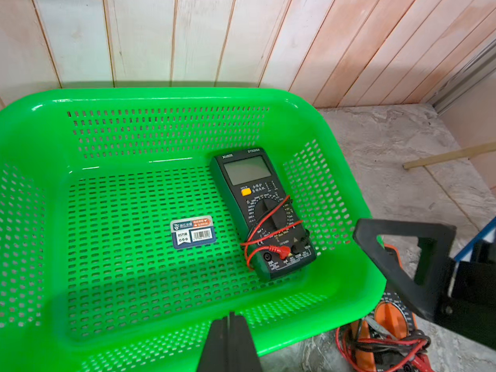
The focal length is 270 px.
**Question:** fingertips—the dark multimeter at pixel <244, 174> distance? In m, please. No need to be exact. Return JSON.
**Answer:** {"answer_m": 0.27}

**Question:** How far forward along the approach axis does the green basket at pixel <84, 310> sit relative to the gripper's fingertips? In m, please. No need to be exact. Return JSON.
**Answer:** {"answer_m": 0.12}

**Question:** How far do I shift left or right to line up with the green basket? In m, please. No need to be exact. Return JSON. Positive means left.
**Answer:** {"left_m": 0.15}

